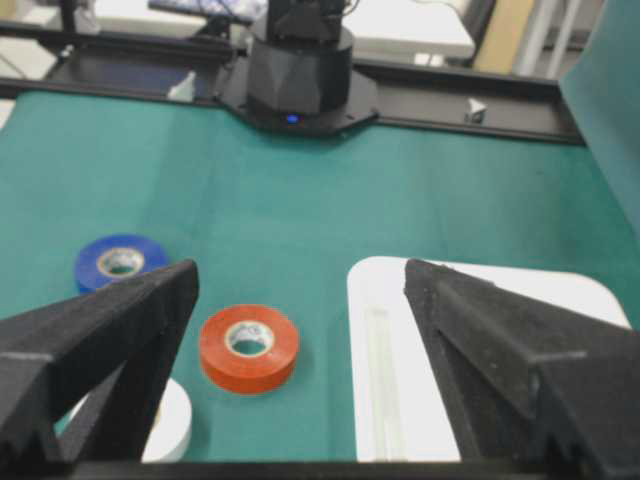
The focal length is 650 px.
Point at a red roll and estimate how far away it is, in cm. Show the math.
Position in the image: (245, 372)
Edge pixels: (200, 349), (297, 349)
Apparent size = 297 − 200 = 97 px
Actual size ≈ 6.9 cm
Depth = focal length × actual size ÷ apparent size = 650 × 6.9 ÷ 97 = 46.2 cm
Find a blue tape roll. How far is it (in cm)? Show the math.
Position in the image: (116, 257)
Edge pixels: (75, 272), (157, 244)
Apparent size = √((157 − 75)² + (272 − 244)²) = 87 px
Actual size ≈ 7.0 cm
Depth = focal length × actual size ÷ apparent size = 650 × 7.0 ÷ 87 = 52.3 cm
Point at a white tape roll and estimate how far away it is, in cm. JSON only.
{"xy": [167, 442], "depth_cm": 40.0}
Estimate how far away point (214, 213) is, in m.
0.618
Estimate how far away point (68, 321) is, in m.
0.104
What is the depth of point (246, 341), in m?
0.494
